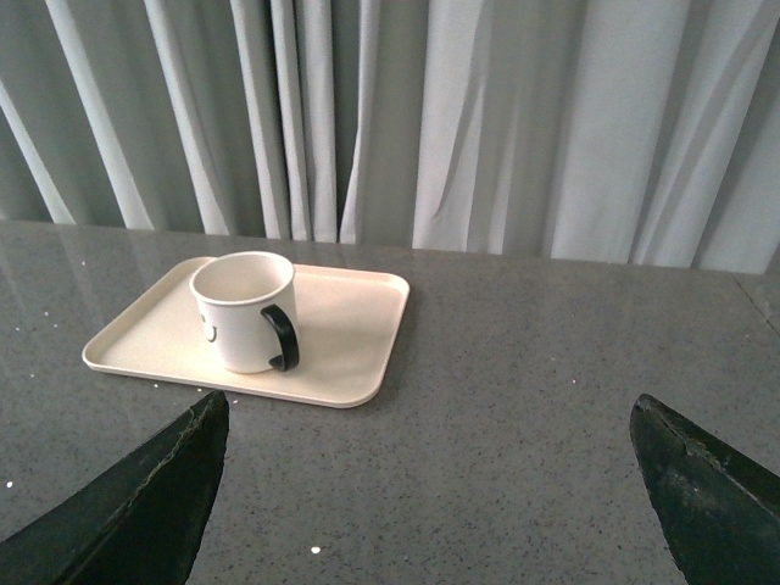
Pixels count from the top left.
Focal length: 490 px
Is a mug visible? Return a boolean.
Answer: true
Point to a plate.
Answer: [347, 330]
